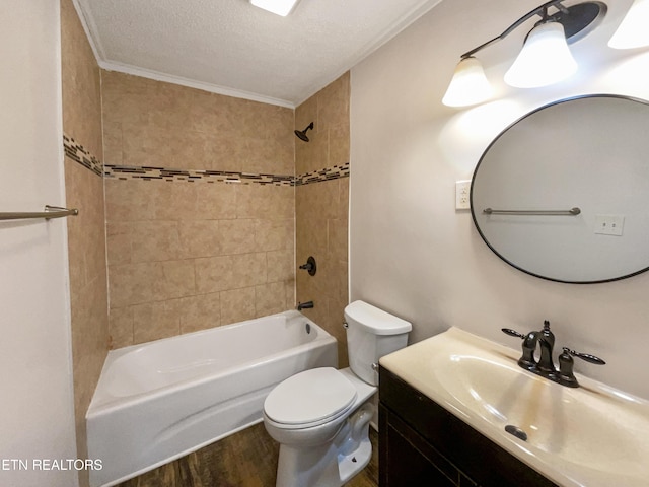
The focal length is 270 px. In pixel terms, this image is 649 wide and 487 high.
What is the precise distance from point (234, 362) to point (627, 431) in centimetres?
230

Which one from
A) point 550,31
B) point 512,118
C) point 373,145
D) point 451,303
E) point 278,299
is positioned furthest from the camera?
point 278,299

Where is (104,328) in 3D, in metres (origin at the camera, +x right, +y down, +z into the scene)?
(-1.46, 0.56, 1.79)

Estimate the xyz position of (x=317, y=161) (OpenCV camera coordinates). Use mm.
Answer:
(-53, -654, 2150)

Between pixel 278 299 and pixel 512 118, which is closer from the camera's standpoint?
pixel 512 118

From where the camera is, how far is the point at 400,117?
1.44m

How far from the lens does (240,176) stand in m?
2.27

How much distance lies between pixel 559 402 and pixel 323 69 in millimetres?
2079

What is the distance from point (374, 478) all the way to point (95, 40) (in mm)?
2867

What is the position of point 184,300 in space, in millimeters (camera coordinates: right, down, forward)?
(-1114, 454, 2129)

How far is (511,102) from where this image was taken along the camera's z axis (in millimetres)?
1007

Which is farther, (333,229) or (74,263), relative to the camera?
(333,229)

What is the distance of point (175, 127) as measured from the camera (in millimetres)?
2002

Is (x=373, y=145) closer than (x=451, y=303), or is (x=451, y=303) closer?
(x=451, y=303)

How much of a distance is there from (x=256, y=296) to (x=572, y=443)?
2141 mm

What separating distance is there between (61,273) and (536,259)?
1782 mm

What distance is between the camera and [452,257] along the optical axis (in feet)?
4.04

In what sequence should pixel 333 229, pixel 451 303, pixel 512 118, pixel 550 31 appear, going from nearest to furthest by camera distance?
pixel 550 31 < pixel 512 118 < pixel 451 303 < pixel 333 229

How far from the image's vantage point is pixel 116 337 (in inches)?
75.7

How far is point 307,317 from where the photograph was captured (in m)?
2.42

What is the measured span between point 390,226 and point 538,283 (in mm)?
730

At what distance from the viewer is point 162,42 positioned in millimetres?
1549

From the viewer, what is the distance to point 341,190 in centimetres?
190
